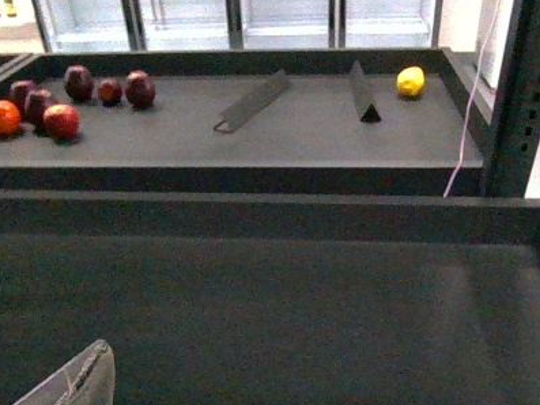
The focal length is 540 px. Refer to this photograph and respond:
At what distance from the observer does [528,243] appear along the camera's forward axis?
2.649ft

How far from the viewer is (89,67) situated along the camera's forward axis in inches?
63.35

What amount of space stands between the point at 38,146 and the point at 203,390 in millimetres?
816

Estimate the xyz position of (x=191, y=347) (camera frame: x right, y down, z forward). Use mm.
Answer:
(-96, 177, 652)

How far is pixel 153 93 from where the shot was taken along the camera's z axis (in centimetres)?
138.6

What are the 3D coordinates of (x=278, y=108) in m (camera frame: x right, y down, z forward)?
(0.021, -0.231, 1.354)

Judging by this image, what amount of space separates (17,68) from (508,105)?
1.28m

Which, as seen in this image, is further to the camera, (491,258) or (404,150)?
(404,150)

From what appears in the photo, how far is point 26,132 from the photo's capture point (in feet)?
4.17

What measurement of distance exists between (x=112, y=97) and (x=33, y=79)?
0.30 meters

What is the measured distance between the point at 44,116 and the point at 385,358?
0.97 m

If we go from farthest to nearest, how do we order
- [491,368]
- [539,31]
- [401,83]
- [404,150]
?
[401,83] → [404,150] → [539,31] → [491,368]

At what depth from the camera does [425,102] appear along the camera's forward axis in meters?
1.34

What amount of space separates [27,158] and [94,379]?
1.17 m

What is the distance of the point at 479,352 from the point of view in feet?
2.05

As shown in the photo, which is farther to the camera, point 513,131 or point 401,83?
point 401,83

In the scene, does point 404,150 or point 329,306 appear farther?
point 404,150

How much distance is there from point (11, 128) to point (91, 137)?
19.8 centimetres

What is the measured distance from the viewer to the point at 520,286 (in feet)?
2.40

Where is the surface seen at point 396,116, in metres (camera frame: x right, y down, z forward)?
(0.295, -0.200, 1.269)

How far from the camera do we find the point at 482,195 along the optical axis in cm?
86.5

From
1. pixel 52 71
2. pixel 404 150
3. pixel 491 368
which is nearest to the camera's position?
pixel 491 368

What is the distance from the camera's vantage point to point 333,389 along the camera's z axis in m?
0.59
